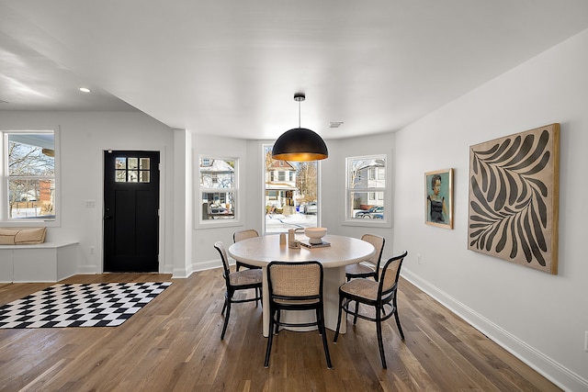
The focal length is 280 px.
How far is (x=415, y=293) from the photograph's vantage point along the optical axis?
378 cm

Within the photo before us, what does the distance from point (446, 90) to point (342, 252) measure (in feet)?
6.57

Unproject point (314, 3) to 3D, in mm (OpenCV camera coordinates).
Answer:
(115, -1077, 1549)

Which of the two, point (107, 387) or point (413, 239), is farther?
point (413, 239)

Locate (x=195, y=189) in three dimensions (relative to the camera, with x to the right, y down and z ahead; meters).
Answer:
(-1.76, -0.11, 4.94)

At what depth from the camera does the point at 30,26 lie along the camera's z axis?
1.73 meters

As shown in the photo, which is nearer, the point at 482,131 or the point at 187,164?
the point at 482,131

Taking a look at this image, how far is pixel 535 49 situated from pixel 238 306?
12.1 ft

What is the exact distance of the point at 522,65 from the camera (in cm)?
229

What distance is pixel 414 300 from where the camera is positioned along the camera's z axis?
11.5 ft

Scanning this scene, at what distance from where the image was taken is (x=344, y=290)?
2484 mm

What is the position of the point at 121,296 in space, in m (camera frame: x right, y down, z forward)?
(-2.27, 1.33, 3.66)

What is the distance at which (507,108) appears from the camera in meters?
2.47

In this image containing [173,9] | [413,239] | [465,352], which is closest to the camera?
[173,9]

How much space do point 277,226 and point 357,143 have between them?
89.4 inches

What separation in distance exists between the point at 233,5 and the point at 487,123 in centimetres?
253

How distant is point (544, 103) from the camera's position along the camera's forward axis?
83.7 inches

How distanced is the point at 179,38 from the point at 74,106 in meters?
3.61

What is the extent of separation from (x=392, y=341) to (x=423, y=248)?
1.82 metres

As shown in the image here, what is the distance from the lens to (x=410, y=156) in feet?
14.4

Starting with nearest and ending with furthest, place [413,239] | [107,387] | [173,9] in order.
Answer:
[173,9], [107,387], [413,239]

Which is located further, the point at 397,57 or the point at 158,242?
the point at 158,242

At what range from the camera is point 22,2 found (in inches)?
59.6
